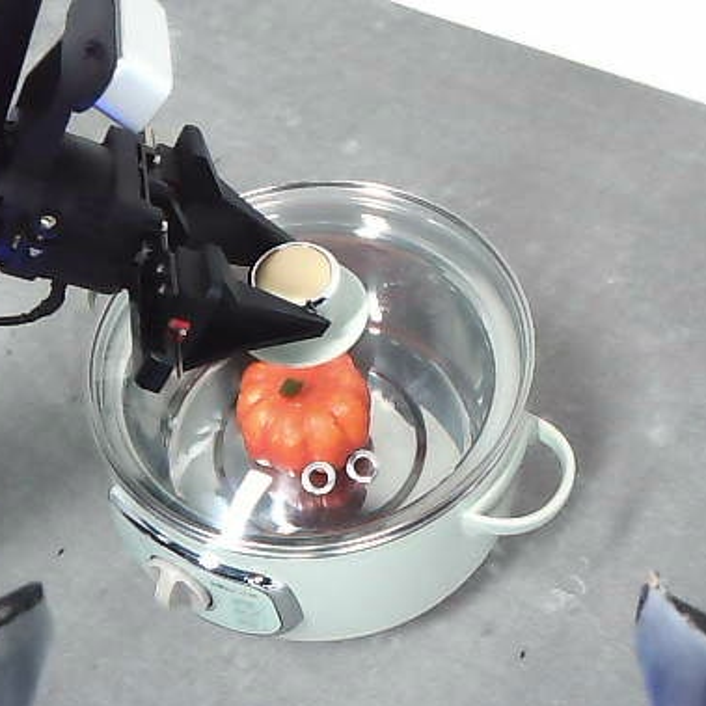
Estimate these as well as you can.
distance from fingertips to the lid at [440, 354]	40.9 cm
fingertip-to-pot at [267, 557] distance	26.4 cm
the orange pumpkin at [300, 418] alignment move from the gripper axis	2.5 cm to the left and 8.3 cm down
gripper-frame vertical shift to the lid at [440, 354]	6.6 cm down
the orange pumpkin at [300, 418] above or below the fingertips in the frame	above
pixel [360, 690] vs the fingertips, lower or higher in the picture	lower
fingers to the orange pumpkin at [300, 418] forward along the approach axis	32.7 cm
